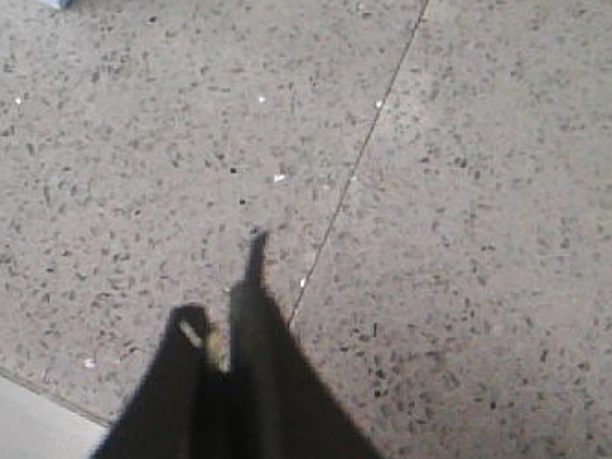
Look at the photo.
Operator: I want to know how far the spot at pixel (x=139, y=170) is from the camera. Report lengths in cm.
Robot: 28 centimetres
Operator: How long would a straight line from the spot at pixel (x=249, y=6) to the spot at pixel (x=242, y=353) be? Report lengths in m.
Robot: 0.22 metres
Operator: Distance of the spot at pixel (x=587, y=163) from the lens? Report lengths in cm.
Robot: 29 centimetres
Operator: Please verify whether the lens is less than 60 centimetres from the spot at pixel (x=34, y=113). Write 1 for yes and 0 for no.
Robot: 1
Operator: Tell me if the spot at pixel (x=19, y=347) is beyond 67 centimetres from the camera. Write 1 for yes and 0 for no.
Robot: 0
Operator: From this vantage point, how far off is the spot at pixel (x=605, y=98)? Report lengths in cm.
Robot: 30 centimetres
